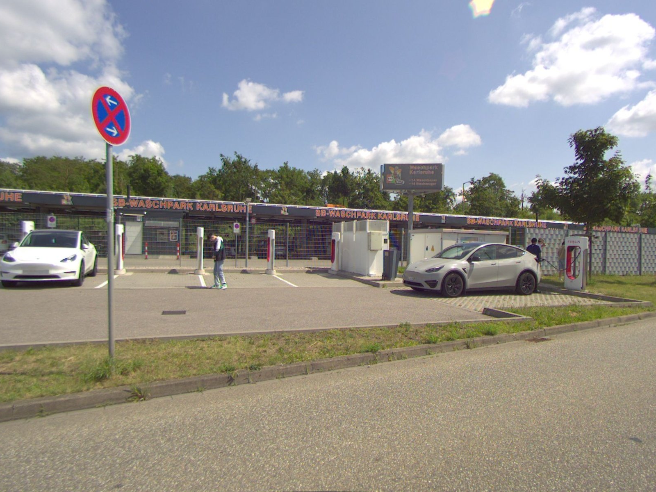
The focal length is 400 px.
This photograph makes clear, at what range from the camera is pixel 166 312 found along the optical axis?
854 centimetres

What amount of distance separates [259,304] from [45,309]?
435cm

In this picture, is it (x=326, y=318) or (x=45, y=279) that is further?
(x=45, y=279)

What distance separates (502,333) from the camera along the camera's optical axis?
702 cm

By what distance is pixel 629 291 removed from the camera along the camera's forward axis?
12.7 metres

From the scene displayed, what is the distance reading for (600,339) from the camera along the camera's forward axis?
271 inches

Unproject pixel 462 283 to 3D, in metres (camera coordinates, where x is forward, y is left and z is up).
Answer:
(12.02, -4.00, -1.06)

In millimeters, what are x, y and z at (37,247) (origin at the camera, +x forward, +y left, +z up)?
(11513, 8317, -56)

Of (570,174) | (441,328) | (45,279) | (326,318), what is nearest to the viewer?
(441,328)

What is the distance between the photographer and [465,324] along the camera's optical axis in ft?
24.1

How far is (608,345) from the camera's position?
6566 mm

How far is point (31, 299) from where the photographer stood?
9.11 meters

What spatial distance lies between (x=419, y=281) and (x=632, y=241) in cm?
1568

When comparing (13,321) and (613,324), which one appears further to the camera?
(613,324)

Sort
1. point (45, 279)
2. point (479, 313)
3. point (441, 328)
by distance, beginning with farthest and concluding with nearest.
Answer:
1. point (45, 279)
2. point (479, 313)
3. point (441, 328)

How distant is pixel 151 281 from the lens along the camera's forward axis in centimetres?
1289

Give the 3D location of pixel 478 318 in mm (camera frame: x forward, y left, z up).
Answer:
(7654, -2853, -1317)

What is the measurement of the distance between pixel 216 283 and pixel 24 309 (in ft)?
17.2

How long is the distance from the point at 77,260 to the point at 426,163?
14902 mm

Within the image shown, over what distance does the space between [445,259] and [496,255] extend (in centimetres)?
190

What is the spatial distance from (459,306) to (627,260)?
1635 centimetres

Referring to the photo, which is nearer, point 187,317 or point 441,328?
point 441,328

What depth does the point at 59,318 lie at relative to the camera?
741 centimetres
